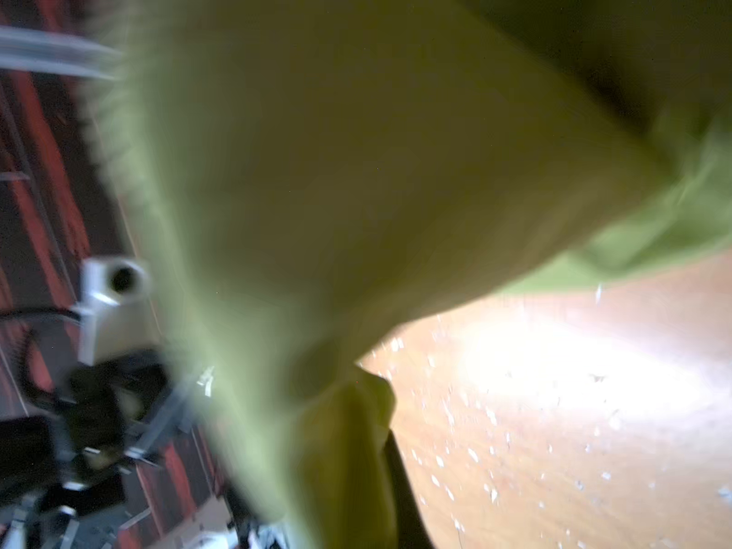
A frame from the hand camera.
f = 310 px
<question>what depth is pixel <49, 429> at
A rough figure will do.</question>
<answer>About 19 cm from the camera.</answer>
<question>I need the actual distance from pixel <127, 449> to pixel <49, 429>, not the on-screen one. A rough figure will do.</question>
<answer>I'd say 4 cm.</answer>
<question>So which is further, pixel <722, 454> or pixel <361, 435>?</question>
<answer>It would be pixel <722, 454>.</answer>
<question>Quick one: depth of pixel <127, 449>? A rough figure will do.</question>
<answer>Depth: 20 cm.</answer>
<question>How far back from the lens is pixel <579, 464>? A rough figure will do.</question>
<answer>Its depth is about 20 cm.</answer>
